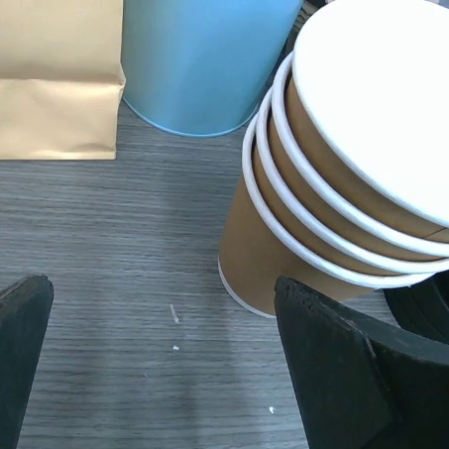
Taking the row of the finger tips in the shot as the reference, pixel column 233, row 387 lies below it.
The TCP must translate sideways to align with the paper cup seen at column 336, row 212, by 5.0 centimetres to the right.
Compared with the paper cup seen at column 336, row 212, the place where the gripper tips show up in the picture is lower.
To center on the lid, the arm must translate right.
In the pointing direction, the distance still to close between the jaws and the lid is 2.8 centimetres.
